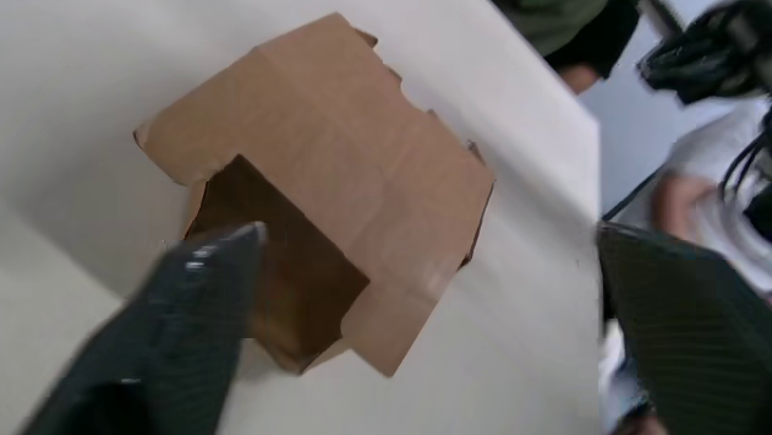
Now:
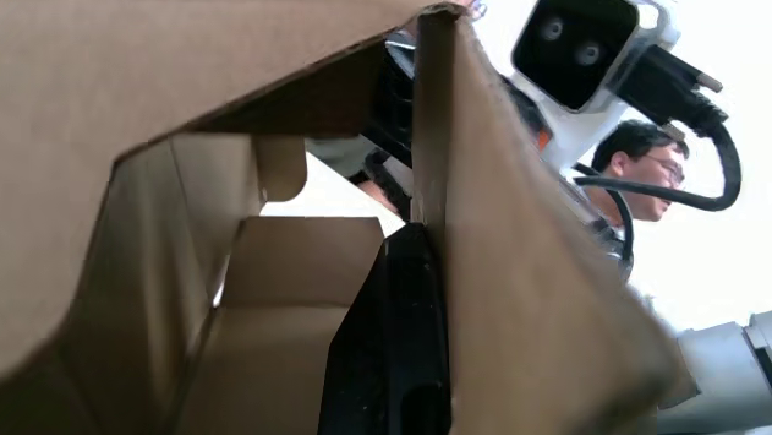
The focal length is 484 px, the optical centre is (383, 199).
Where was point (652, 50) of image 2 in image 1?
out of view
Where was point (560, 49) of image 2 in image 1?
out of view
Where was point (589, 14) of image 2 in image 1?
out of view
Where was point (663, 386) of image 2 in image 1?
on the gripper
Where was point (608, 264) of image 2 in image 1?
on the gripper
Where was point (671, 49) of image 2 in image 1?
out of view
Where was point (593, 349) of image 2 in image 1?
on the gripper
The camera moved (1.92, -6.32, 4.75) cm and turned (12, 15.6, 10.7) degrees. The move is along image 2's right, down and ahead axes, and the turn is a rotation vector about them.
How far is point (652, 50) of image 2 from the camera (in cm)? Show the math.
In image 1: out of view, so can't triangulate
Depth by eye ≈ 16.1 cm
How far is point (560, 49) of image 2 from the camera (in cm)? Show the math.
In image 1: out of view, so can't triangulate
Depth by eye ≈ 17.4 cm
